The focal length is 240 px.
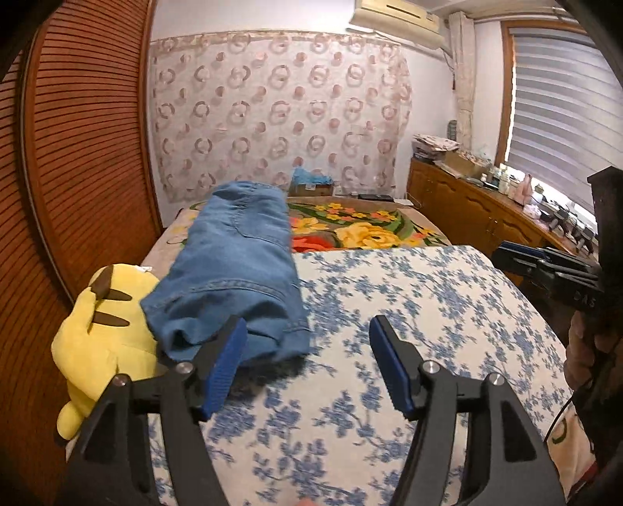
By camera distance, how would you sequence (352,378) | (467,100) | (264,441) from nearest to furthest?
(264,441)
(352,378)
(467,100)

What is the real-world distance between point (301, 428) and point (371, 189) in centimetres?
216.7

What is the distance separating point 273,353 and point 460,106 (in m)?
2.440

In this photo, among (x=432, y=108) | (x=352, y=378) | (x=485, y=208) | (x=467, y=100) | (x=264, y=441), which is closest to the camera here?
(x=264, y=441)

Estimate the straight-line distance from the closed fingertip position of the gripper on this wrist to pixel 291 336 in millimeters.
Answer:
134

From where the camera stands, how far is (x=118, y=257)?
0.709 m

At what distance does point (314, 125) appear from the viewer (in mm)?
1821

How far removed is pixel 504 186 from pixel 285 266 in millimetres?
1943

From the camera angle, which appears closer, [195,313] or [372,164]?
[195,313]

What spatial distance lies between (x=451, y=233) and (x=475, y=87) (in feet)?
4.823

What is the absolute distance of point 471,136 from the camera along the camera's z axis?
1.634 metres

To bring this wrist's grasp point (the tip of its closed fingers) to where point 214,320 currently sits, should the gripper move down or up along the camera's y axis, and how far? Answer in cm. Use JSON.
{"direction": "down", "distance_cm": 2.4}

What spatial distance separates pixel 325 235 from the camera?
3.624 feet

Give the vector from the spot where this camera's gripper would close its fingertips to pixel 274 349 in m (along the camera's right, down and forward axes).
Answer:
(-0.034, 0.053, 0.089)

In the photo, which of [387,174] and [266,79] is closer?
[266,79]

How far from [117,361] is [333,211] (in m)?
1.249

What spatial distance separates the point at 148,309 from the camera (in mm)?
197

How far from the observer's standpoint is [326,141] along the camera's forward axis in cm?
190.6

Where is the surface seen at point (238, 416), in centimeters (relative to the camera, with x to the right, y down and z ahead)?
(-7.4, 16.4, 20.2)

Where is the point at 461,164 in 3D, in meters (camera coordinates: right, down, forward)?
(1.212, -0.755, 1.525)

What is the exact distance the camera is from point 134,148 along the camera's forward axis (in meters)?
0.770

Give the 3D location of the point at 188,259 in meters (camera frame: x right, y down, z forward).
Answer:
(-0.149, 0.001, 0.269)

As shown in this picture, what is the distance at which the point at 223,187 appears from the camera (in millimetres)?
369

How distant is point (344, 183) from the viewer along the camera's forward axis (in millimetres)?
2131

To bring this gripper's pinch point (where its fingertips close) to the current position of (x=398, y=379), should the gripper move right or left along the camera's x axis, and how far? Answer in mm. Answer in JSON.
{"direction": "right", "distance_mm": 32}

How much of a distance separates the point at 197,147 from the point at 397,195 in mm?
1969

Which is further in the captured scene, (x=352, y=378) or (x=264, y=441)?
(x=352, y=378)
